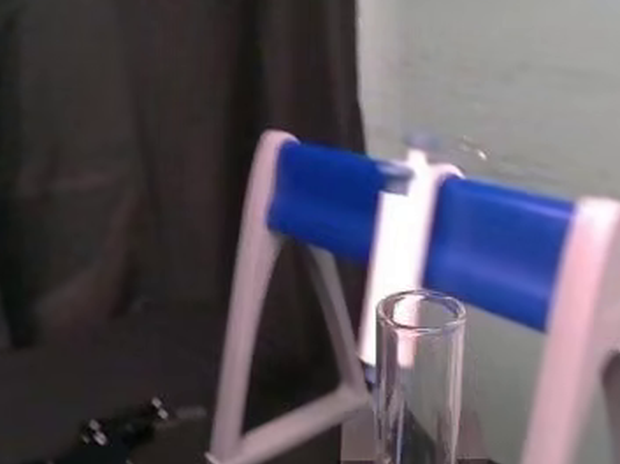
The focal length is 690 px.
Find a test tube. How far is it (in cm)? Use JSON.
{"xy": [418, 385], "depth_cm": 13.8}
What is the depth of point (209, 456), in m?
0.59
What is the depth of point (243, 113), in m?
0.90
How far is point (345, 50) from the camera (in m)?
0.94
